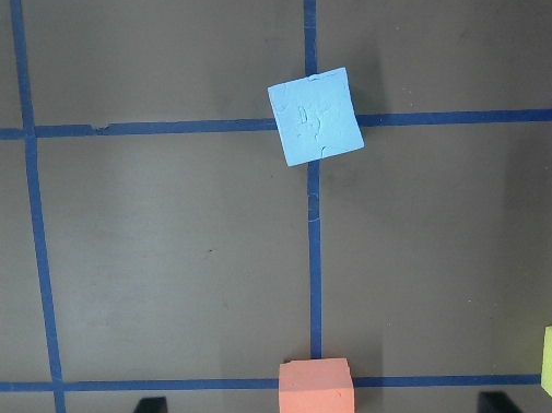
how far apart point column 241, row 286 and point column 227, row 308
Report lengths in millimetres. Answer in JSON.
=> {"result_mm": 24}
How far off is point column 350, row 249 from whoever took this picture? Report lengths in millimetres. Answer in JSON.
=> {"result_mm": 450}
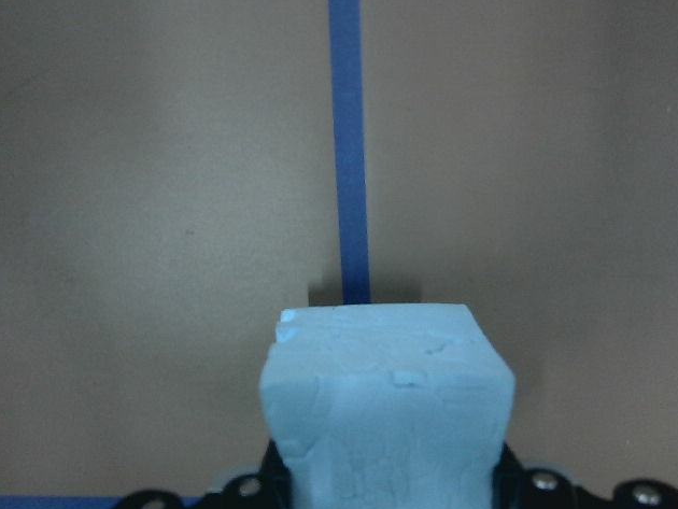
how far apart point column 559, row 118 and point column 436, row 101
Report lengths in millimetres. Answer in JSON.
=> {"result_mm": 41}
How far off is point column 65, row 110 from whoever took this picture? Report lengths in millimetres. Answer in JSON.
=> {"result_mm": 176}
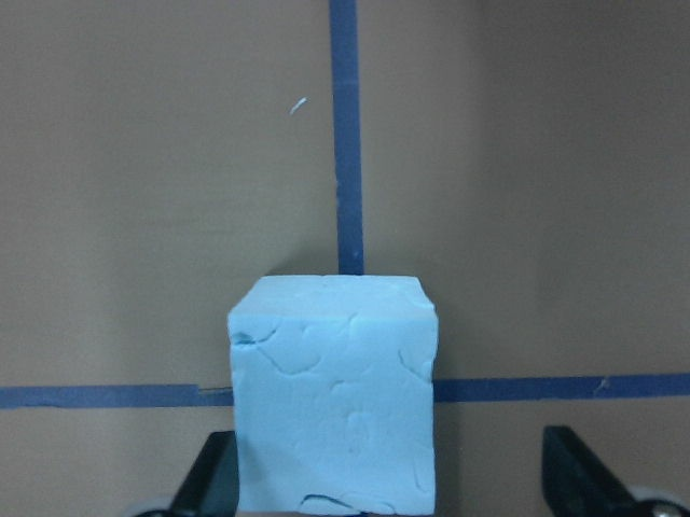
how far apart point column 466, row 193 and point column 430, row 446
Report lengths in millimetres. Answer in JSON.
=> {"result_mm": 95}
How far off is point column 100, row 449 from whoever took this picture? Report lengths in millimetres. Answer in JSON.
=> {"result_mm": 213}
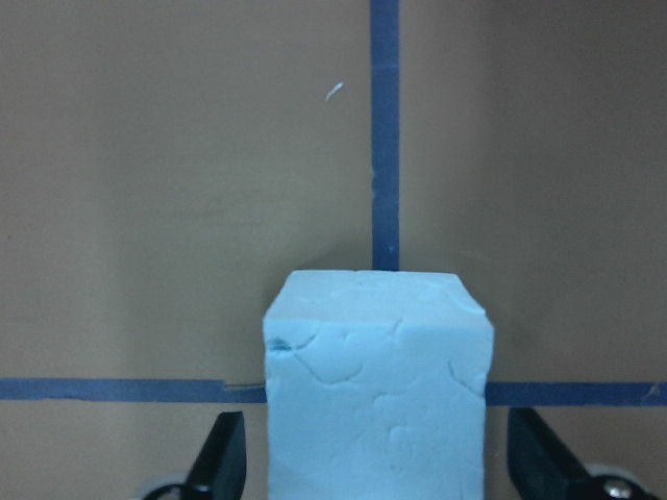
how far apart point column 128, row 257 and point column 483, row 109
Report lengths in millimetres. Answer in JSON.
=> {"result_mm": 142}
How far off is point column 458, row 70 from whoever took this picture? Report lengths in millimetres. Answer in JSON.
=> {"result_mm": 166}
